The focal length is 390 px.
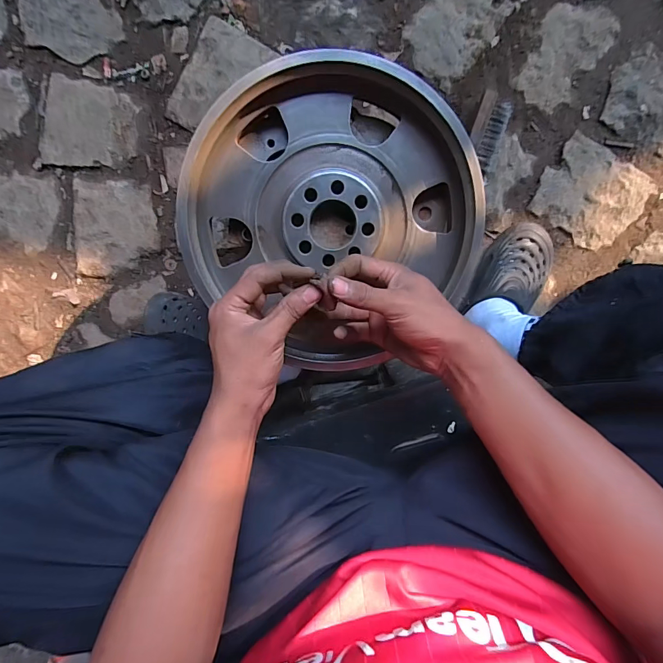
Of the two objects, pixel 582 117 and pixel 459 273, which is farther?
pixel 582 117

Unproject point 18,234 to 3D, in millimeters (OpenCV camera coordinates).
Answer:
(-541, -168, 671)

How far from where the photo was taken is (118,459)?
0.350 meters

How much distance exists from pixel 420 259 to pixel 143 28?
613 mm

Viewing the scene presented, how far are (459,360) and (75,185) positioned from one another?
691 millimetres

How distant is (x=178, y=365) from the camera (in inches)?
19.60

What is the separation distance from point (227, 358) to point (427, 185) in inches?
10.97

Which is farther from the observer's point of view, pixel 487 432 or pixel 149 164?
pixel 149 164

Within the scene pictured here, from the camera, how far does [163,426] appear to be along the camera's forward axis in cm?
41.1

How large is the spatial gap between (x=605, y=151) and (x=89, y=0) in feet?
2.900

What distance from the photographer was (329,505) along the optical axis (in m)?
0.370

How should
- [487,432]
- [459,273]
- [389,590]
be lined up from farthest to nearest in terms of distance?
[459,273] > [487,432] > [389,590]

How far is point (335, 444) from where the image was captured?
19.04 inches

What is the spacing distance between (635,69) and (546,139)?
0.565ft

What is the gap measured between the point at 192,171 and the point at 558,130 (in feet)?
2.052

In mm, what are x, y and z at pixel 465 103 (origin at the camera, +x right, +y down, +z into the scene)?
(228, -388, 661)

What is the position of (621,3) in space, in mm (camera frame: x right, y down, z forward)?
(476, -539, 637)

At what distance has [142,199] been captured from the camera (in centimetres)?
66.4

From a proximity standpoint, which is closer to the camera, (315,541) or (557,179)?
(315,541)

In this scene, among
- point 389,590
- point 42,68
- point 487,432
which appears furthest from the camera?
point 42,68

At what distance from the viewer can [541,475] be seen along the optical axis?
11.75 inches

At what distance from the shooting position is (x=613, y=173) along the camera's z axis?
0.662 m

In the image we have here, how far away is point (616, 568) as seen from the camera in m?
0.269
